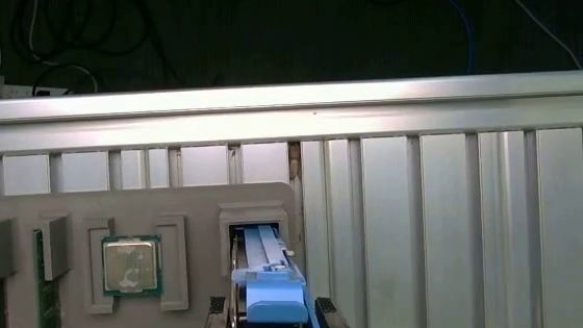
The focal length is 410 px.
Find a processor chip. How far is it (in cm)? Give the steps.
Pixel: (132, 274)
Edge pixels: (131, 237), (131, 295)
Span in the image = 295 − 237 = 58 px
Actual span ≈ 3.6 cm
Depth = focal length × actual span / span in the image = 410 × 3.6 / 58 = 25.4 cm
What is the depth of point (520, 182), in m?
0.275
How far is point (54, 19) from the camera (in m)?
1.108
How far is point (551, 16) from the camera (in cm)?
110.5
